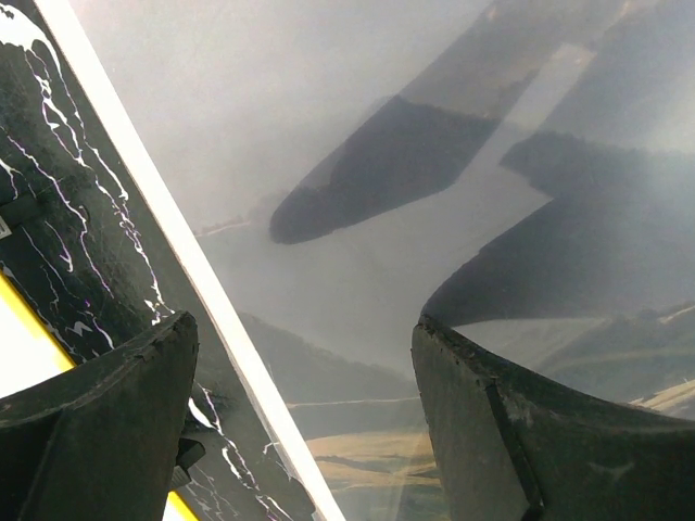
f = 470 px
The estimated depth of pixel x=352, y=64 from the camera is 4.6in.
As the crow flies, pixel x=352, y=64 to pixel x=508, y=212 is 2.2in.
Pixel x=418, y=99 and pixel x=657, y=333 sit about 3.4in from each other.
Seen from the camera, of pixel x=384, y=319 and pixel x=418, y=99 the further one is pixel x=384, y=319.
From the camera's viewpoint, the closer of pixel x=508, y=212 and pixel x=283, y=303 is pixel x=508, y=212.
Relative to the camera, pixel x=504, y=172 sits at a depth of 4.7in.
The z-distance from the camera to pixel x=657, y=333 is 5.1in.
